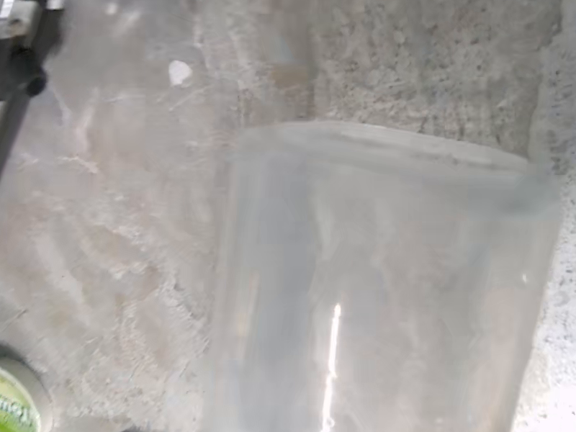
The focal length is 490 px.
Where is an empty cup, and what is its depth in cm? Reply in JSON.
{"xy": [369, 345], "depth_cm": 15.6}
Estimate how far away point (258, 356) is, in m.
0.180
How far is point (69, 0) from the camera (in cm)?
17.5
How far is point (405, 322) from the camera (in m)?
0.151
